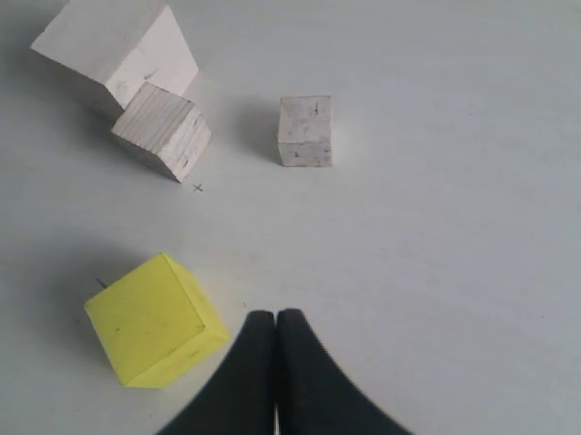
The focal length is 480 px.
Gripper aimed at the small pale wooden cube seen at column 304, row 132, within 0.5 inches? Write 1 for yes and 0 for no.
Answer: 0
Quick one: is the yellow cube seen at column 156, row 323 leftward of the tool tip? Write 1 for yes and 0 for no.
Answer: 1
For the tool to point directly at the large pale wooden cube seen at column 107, row 45, does it move up or down in the camera picture? Reply in plain English.
Answer: Go up.
left/right distance from the fingertips to the large pale wooden cube seen at column 107, row 45
Reply in plain English.
Answer: 4.6 inches to the left.
Along the tool's pointing axis, how far past the tip is the yellow cube seen at column 156, row 323? Reply in plain English.
Answer: I'd say 6.0 inches.
